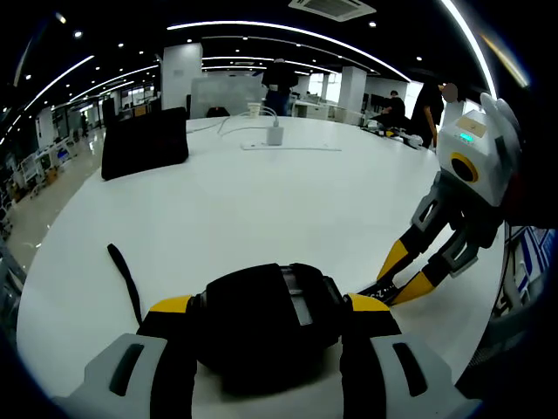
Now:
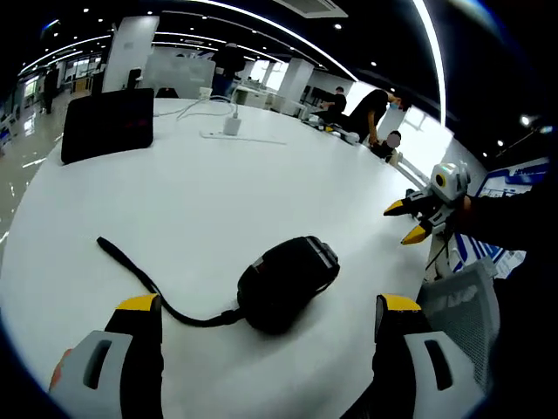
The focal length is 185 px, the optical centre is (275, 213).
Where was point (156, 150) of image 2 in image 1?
[193, 165]
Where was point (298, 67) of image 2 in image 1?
[351, 76]
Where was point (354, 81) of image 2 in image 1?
[408, 82]
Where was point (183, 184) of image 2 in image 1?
[207, 197]
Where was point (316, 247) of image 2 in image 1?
[293, 284]
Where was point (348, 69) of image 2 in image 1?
[398, 70]
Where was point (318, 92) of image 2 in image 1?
[376, 98]
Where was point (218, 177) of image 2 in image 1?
[248, 188]
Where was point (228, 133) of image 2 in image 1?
[271, 144]
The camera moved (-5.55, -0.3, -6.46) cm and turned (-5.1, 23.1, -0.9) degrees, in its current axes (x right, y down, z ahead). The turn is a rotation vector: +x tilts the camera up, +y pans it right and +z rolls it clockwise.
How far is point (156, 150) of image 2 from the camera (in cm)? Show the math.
Same point in image 1: (193, 165)
Lens distortion: too large to triangulate
Estimated depth ≈ 32.2 cm
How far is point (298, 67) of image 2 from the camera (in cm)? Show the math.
Same point in image 1: (351, 76)
Lens distortion: too large to triangulate
Estimated depth ≈ 443.6 cm
